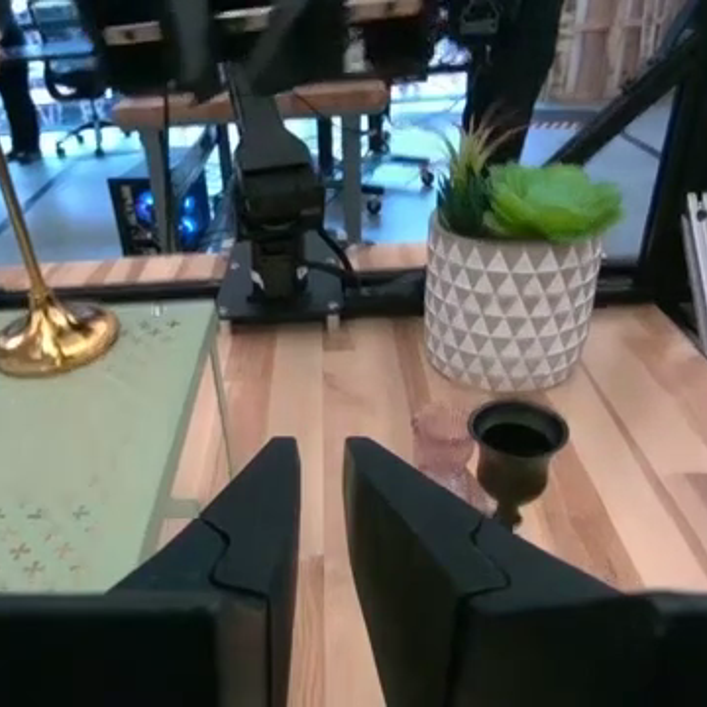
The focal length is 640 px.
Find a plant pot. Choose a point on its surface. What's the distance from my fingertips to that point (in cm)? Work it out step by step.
Where the fingertips would meet: pixel (324, 472), depth ≈ 11.0 cm
Plant pot: pixel (511, 287), depth ≈ 46.6 cm
Ahead = object depth − fingertip depth = 46.6 − 11.0 = 35.6 cm
Right of the fingertips ≈ 17.1 cm
Down from the fingertips ≈ -7.3 cm
Straight-line distance = √(ahead² + right² + down²) = √(35.6² + 17.1² + (-7.3)²) = 40.2 cm
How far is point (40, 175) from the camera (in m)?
4.284
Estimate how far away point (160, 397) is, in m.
0.287
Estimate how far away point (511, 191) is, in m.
0.460
